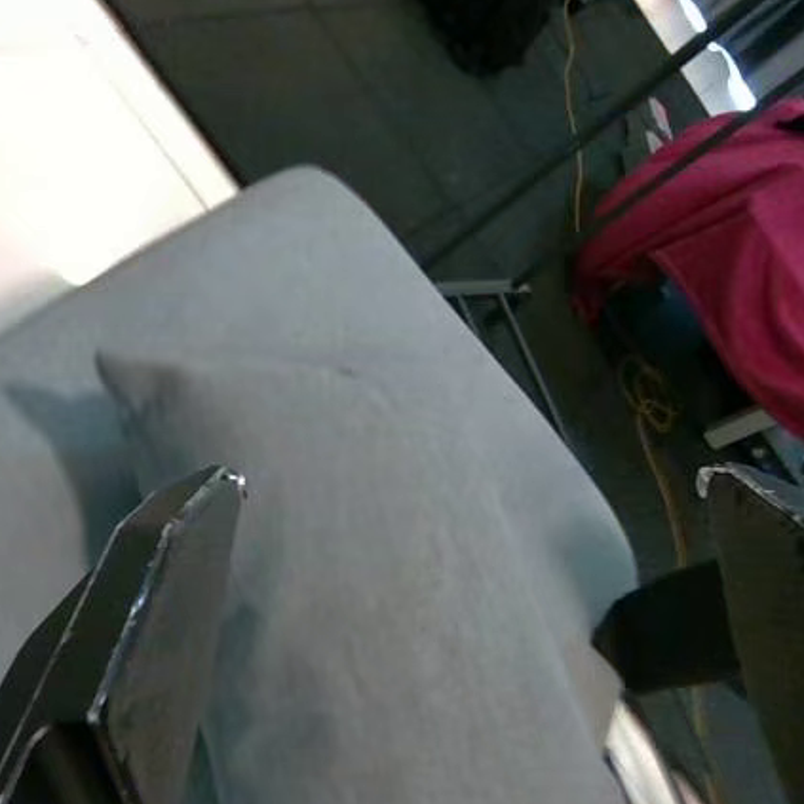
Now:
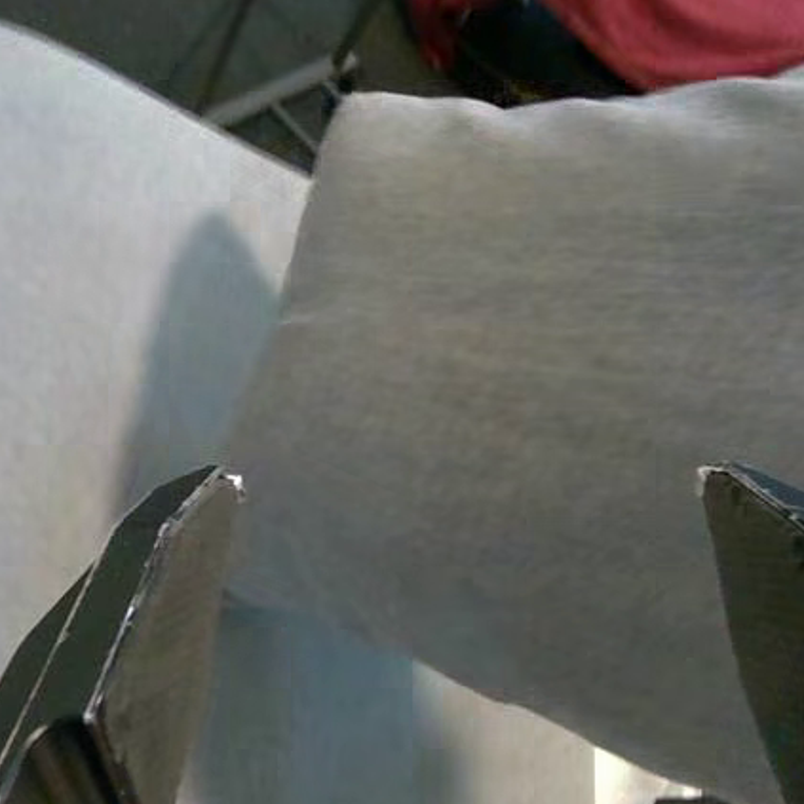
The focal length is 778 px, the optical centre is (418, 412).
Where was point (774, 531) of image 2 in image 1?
on the gripper
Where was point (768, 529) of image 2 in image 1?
on the gripper
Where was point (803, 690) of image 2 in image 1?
on the gripper
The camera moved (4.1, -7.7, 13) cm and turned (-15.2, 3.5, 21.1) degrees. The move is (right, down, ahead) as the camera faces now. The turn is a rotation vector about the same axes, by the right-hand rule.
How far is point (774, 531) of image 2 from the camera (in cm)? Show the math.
Match in image 1: it moves with the camera, so can't triangulate
Depth by eye: about 9.3 cm
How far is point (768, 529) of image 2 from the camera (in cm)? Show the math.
Match in image 1: it moves with the camera, so can't triangulate
Depth by eye: about 9.4 cm
